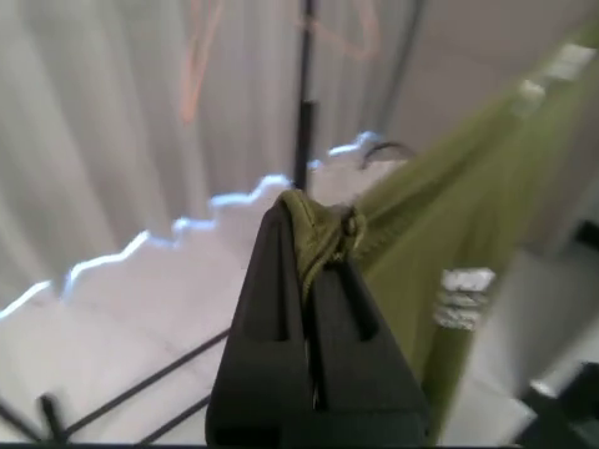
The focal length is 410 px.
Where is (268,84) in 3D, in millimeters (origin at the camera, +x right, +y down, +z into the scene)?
(-111, -505, 1453)

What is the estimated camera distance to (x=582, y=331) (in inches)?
52.53

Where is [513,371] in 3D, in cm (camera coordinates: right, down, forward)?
(61.4, 42.4, 122.5)

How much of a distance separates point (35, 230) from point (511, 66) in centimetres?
159.7

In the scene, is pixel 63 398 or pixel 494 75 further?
pixel 494 75

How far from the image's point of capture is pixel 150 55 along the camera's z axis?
109.1 centimetres

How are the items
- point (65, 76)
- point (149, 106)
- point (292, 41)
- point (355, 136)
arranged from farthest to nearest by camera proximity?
point (355, 136), point (292, 41), point (149, 106), point (65, 76)

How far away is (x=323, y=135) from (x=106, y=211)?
0.945 metres

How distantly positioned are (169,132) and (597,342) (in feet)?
4.052

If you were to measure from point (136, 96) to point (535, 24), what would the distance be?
1.226m

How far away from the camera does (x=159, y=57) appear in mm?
1111

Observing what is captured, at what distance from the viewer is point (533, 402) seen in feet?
3.689

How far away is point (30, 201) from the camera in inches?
43.04

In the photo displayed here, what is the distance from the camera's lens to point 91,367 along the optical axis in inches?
44.26

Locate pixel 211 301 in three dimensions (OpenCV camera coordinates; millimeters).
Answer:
(-292, 255, 1323)

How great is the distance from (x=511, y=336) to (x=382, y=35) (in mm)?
1232

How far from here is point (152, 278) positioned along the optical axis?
136.7 cm

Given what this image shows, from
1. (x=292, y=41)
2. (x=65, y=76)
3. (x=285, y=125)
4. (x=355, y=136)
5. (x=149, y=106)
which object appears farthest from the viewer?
(x=355, y=136)

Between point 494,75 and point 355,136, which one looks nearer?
point 494,75

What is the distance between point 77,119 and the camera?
1.063m

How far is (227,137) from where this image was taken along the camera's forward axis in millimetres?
1457

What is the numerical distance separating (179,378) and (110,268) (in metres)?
0.506

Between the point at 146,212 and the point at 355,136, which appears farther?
the point at 355,136
